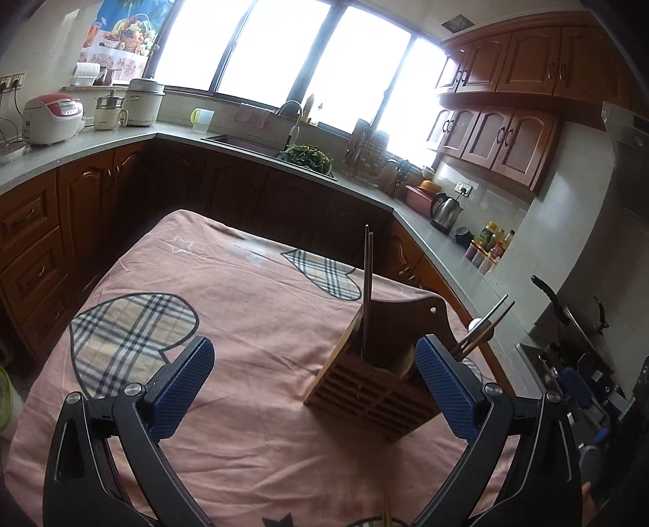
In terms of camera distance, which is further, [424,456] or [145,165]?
[145,165]

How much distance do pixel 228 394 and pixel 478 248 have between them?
49.74 inches

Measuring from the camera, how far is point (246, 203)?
4.322 ft

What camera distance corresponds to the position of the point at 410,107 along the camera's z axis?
1683 millimetres

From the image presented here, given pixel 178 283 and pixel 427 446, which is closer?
pixel 427 446

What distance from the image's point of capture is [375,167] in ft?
5.225

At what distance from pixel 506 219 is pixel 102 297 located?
167.2cm

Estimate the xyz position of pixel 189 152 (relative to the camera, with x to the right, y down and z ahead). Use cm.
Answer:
(-66.2, -61.2, 113.8)

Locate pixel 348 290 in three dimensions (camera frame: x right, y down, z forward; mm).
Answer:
(80, 55, 547)

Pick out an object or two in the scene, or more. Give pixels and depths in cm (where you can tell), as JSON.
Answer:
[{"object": "kettle", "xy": [444, 211], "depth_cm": 139.1}, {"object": "rice cooker", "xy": [51, 118]}, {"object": "slatted wooden utensil holder", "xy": [377, 381], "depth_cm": 23.3}, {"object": "sink", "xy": [252, 146]}]

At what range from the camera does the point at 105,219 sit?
2.943 feet

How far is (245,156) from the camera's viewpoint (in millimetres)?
1178

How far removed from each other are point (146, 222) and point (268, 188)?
0.822 m

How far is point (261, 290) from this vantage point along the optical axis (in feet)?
1.433

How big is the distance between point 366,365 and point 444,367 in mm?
158

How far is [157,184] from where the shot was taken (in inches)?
47.49

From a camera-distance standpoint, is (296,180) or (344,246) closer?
(296,180)

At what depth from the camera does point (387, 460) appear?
0.240m
